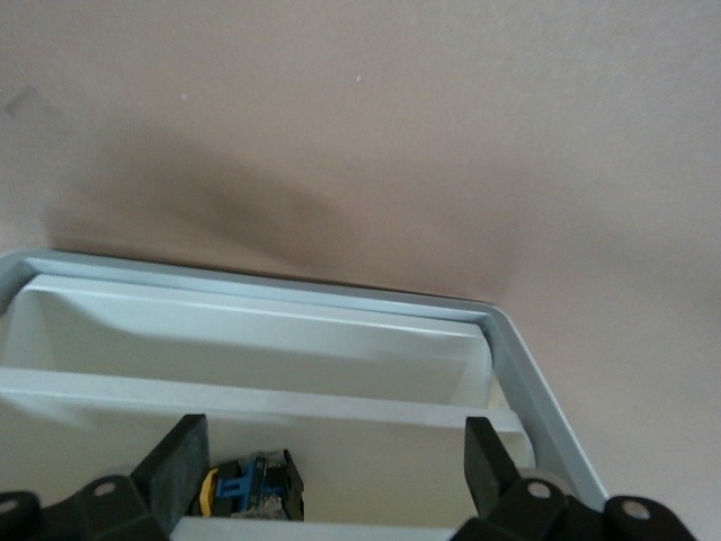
Distance of the open white drawer at (282, 338) from the lens? A rough figure will do. Answer: 254 mm.
Depth-wise, the spot at (681, 212) or the spot at (247, 94): which comes first? Answer: The spot at (247, 94).
depth check: the spot at (356, 496) vs the spot at (254, 362), which is farther Answer: The spot at (254, 362).
What's the straight distance from the open white drawer at (282, 338) over to the spot at (254, 362)? A rough figure will do. Answer: 27 mm.
The spot at (483, 277) is how far from the spot at (681, 212)? A rough figure will do. Answer: 114 mm.
How far off is the spot at (356, 496) from the spot at (419, 398)? A rough figure will do. Answer: 83 mm.
